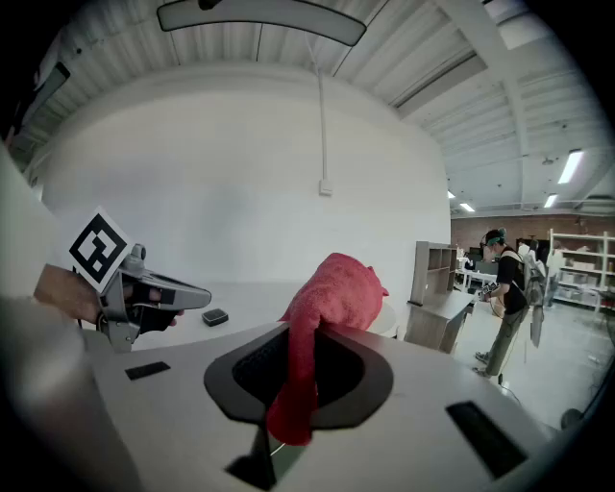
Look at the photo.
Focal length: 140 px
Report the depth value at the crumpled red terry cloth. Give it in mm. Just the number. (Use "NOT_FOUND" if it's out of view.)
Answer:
101
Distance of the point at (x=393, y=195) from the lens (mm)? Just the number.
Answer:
1040
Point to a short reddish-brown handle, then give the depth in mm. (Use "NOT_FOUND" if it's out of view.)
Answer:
NOT_FOUND
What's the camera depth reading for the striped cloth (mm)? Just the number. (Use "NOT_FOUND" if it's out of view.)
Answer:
NOT_FOUND
